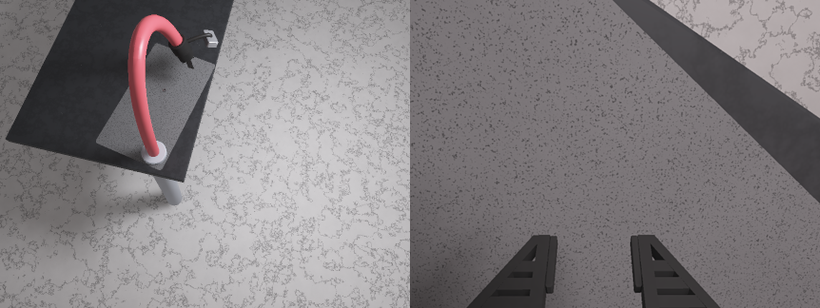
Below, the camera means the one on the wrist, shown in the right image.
Q1. What's the distance to the surface at (590,119) from the camera position (cm)?
A1. 18.4

Q2. How far is it from the surface at (443,124) over to the surface at (472,295) (cm)?
A2. 9.9

Q3. I'd like the distance from the camera to the surface at (435,48). Answer in cm.
A3. 16.3

Q4. Is the surface at (443,124) or the surface at (709,247) the nearer one?
A4. surface at (443,124)

Q5. Range to the surface at (764,158) (cm)?
A5. 20.4

Q6. For the log: distance between the surface at (764,158) and the surface at (590,119) (cm)?
A6. 9.4

Q7. Is the camera more than 10 centimeters away from the surface at (472,295)?
A7. yes

